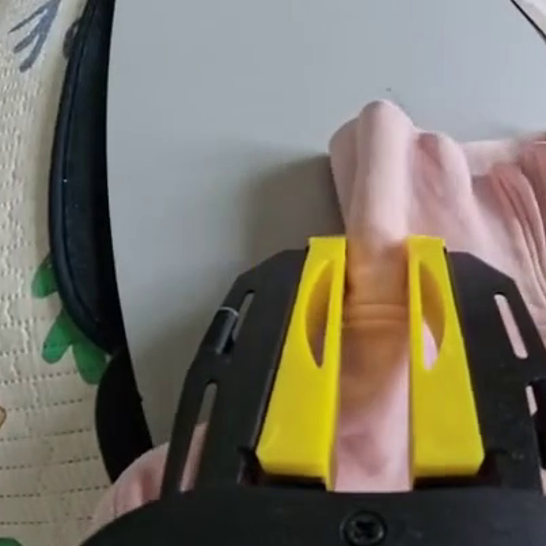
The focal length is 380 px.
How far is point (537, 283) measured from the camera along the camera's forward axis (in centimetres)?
18.0

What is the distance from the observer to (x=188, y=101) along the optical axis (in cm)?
21.4

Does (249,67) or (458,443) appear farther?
(249,67)

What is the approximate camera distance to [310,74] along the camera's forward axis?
23.4cm

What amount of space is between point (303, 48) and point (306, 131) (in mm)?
79

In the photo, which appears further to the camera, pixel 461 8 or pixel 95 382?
pixel 461 8

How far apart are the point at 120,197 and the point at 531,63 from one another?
0.397 metres

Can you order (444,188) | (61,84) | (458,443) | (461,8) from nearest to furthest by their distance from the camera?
1. (458,443)
2. (444,188)
3. (61,84)
4. (461,8)

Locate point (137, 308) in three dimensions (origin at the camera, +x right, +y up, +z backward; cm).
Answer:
(-6.2, -1.7, -17.3)

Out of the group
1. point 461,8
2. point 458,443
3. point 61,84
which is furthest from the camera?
point 461,8

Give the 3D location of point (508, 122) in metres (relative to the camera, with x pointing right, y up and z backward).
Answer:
(0.185, 0.120, -0.247)

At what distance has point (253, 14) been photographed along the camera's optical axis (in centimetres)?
24.9

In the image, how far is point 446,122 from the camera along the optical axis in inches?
9.28

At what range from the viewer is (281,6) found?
0.844ft

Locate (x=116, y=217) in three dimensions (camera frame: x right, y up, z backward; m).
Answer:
(-0.079, 0.025, -0.185)

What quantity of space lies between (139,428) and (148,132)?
0.493ft

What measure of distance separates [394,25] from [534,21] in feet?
0.913

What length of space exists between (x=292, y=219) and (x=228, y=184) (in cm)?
3.9

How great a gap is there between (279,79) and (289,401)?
213 mm

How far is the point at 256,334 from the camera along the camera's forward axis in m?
0.092

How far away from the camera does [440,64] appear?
0.261 metres

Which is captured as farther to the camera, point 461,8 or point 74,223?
point 461,8

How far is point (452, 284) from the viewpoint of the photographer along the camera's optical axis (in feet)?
0.308
